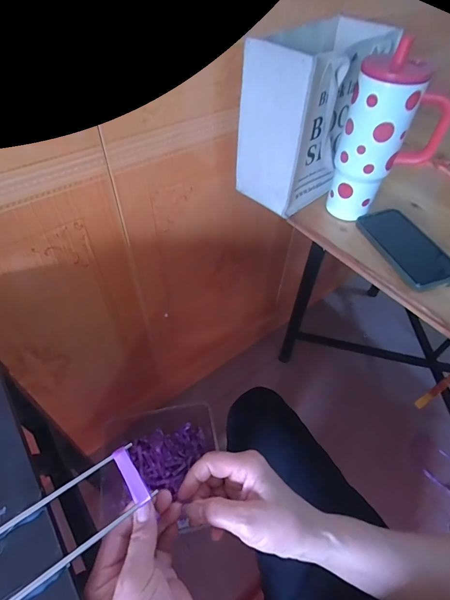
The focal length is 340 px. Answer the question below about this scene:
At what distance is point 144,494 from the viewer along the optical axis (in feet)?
0.912

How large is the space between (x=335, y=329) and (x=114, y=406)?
0.966m

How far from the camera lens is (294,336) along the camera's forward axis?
1.118 metres

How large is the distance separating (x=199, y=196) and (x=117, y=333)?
33.3 centimetres

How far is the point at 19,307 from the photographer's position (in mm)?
523

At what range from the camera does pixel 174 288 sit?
0.741 m

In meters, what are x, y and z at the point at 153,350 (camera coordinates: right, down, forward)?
(-0.184, 0.128, 0.860)

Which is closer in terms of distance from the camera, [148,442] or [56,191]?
[56,191]

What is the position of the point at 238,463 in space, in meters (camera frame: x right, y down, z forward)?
(0.012, 0.151, 0.311)

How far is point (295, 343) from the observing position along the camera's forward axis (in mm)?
1131

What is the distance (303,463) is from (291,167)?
472mm

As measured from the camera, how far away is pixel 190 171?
574 millimetres

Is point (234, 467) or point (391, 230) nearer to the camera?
point (234, 467)

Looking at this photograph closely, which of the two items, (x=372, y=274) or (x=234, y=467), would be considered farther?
(x=372, y=274)

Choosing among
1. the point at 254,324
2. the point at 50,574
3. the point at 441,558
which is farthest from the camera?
the point at 254,324

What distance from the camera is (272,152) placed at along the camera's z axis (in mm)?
509

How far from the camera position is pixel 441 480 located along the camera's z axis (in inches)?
39.52

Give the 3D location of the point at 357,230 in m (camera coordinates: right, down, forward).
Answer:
(0.216, -0.113, 0.550)

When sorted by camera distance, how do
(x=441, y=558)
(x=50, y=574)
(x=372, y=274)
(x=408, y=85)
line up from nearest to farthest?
(x=50, y=574)
(x=441, y=558)
(x=408, y=85)
(x=372, y=274)

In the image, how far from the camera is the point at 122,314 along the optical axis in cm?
68.8

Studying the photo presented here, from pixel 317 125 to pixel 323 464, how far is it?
52.7 centimetres

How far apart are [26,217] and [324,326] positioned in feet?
4.160

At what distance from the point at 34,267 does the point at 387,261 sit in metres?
0.524
